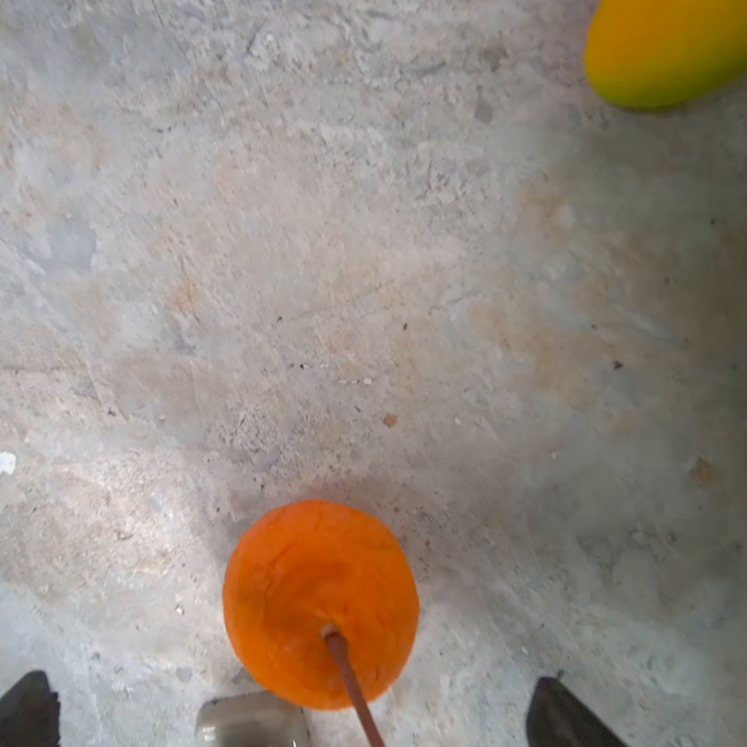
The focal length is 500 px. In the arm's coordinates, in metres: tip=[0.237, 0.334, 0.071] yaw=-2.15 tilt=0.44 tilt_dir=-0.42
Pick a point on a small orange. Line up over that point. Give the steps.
Small orange: pixel (319, 597)
Going straight down, the gripper lands at: (320, 630)
Error right in the picture ≈ 0.000 m
Error up in the picture ≈ 0.007 m
Picture right, in the arm's axes = (cos(yaw), sin(yaw)) = (cos(-2.15), sin(-2.15)) = (-0.547, -0.837)
Picture up, in the arm's axes = (-sin(yaw), cos(yaw)) = (0.837, -0.547)
Move = error right · picture right + error up · picture up = 0.000 · (-0.547, -0.837) + 0.007 · (0.837, -0.547) = (0.006, -0.004) m
Goal = tip + move = (0.237, 0.334) + (0.006, -0.004) = (0.243, 0.330) m
Distance to move = √(0.006² + (-0.004)²) = 0.007 m
Lined up before moving (within 0.02 m)? 0.007 < 0.02, so yes
